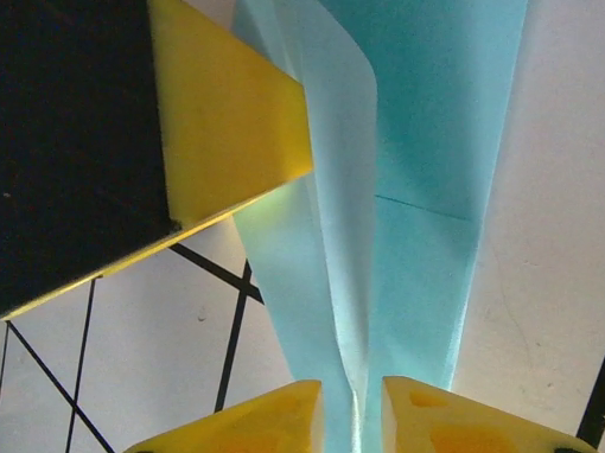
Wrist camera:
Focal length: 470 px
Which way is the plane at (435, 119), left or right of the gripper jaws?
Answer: right
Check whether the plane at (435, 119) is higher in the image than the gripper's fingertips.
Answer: yes
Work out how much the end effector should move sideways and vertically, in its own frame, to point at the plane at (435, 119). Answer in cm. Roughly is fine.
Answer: 2 cm to the right, 5 cm up
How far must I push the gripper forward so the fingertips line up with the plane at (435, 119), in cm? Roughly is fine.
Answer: 4 cm
